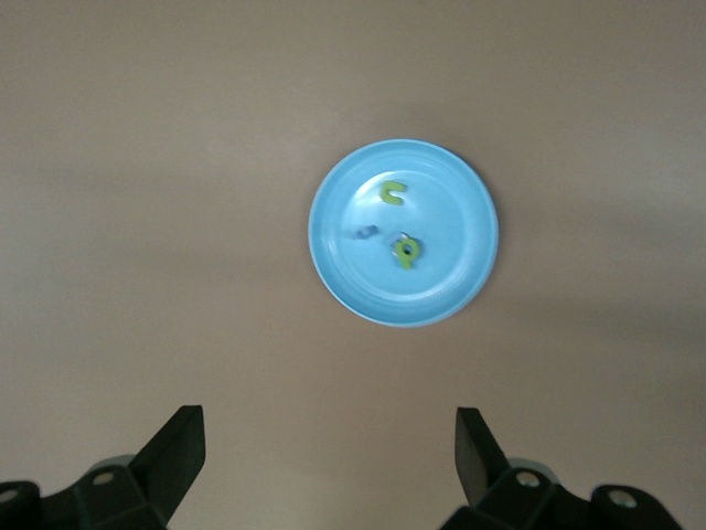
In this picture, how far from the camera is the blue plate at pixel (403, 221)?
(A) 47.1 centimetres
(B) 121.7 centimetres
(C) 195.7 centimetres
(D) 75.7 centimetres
A
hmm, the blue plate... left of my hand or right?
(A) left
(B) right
B
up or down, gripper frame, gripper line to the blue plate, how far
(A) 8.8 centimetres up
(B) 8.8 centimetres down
A
